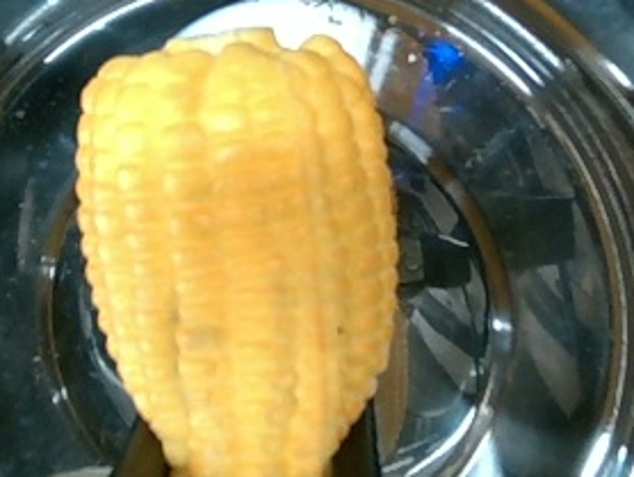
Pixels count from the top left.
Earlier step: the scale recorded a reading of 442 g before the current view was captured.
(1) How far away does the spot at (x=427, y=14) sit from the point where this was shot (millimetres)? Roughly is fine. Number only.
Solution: 210
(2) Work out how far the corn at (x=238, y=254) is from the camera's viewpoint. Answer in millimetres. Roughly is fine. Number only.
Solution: 125
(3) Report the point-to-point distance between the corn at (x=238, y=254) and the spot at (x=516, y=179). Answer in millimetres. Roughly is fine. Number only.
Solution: 120
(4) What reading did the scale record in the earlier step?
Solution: The scale recorded a reading of 442 g.
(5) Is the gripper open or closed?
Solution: Unclear; the jaws are mostly hidden
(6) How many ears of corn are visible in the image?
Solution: One
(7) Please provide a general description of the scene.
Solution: A yellow-orange ear of corn, or a realistic replica of one, fills much of the view. Behind it is a round, shiny, transparent or reflective dish with concentric rims. The surroundings are dark, with bright reflections and a small blue glow near the top.
